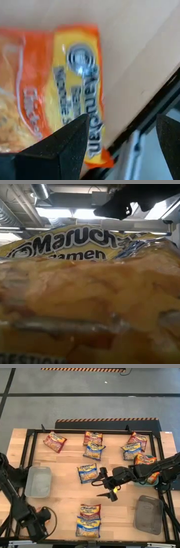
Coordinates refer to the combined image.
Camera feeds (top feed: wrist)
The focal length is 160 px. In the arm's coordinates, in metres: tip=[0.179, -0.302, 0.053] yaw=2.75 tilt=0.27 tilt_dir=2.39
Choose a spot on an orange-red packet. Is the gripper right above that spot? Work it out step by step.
Orange-red packet: pixel (31, 90)
Spot straight below the gripper: (102, 85)
Gap right in the picture ≈ -0.057 m
Gap up in the picture ≈ 0.018 m (measured parallel to the ground, though from here the point appears below the landing spot)
Picture right, in the arm's axes = (cos(yaw), sin(yaw)) = (cos(2.75), sin(2.75)) = (-0.924, 0.382)
Picture up, in the arm's axes = (-sin(yaw), cos(yaw)) = (-0.382, -0.924)
Move = gap right × picture right + gap up × picture up = -0.057 × (-0.924, 0.382) + 0.018 × (-0.382, -0.924) = (0.046, -0.038) m
New position = tip + move = (0.179, -0.302) + (0.046, -0.038) = (0.225, -0.340) m
Length of the move = √(0.046² + (-0.038)²) = 0.060 m
Lined up (within 0.02 m)? 0.060 ≥ 0.02, so no
